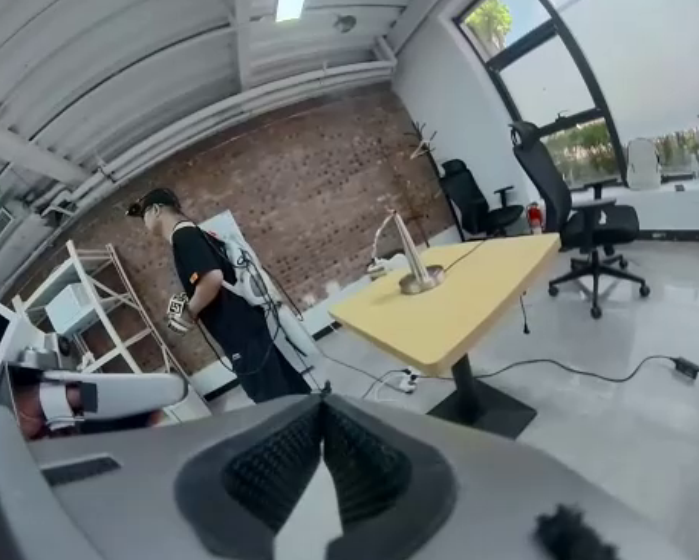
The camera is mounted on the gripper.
(1) how far away is the spot at pixel [331, 87] from the camera in this shot
Measure in feet.
Solution: 7.3
(2) what is distance of the spot at pixel [477, 374] to the camera
Measure in feet.
Solution: 3.8
(3) please estimate depth for the spot at pixel [317, 81]
Measure in feet.
Solution: 6.6
(4) Let me know the depth of the spot at pixel [323, 371]. Measure in feet.
Solution: 6.2
